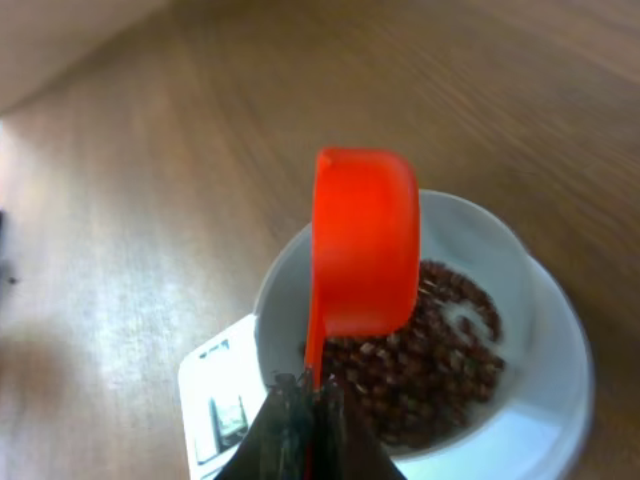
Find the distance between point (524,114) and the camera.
322 millimeters.
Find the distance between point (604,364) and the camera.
212 millimeters.
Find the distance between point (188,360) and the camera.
291 millimeters.
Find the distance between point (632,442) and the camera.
192 millimeters.
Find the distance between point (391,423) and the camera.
187 millimeters.
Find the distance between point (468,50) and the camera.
389 millimeters.
